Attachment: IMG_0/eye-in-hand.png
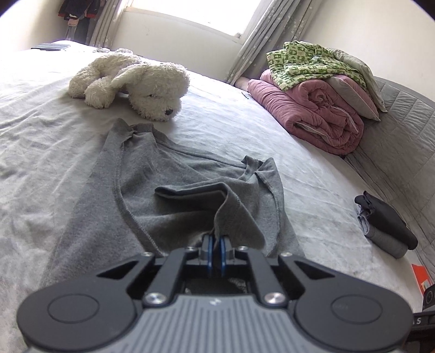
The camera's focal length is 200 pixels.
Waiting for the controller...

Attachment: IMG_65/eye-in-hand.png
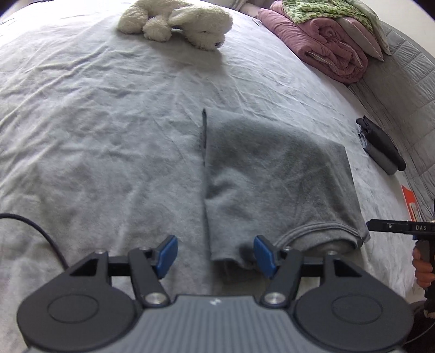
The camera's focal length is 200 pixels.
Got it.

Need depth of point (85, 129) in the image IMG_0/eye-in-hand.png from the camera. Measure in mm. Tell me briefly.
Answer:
Approximately 253 mm.
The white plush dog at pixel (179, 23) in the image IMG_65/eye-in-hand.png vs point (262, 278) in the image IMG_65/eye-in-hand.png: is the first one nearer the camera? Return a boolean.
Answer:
false
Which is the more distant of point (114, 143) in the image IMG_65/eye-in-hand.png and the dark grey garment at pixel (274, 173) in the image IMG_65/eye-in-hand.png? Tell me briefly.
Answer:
The dark grey garment at pixel (274, 173) in the image IMG_65/eye-in-hand.png is farther.
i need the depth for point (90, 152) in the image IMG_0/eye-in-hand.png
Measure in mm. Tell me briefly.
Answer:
Roughly 222 mm from the viewpoint.
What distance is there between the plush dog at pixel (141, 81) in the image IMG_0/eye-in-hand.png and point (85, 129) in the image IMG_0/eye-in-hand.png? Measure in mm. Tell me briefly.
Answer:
Around 137 mm, point to point.
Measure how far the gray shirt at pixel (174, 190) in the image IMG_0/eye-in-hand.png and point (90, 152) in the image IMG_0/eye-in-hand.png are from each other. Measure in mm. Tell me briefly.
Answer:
Around 128 mm, point to point.
